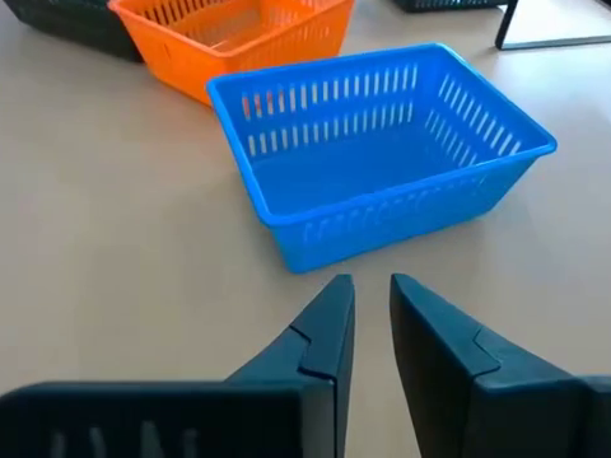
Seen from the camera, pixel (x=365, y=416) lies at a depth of 6.7 inches.
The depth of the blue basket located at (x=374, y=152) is 10.8 inches.
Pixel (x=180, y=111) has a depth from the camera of 11.8 inches.
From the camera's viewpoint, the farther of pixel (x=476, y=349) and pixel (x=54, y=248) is pixel (x=54, y=248).
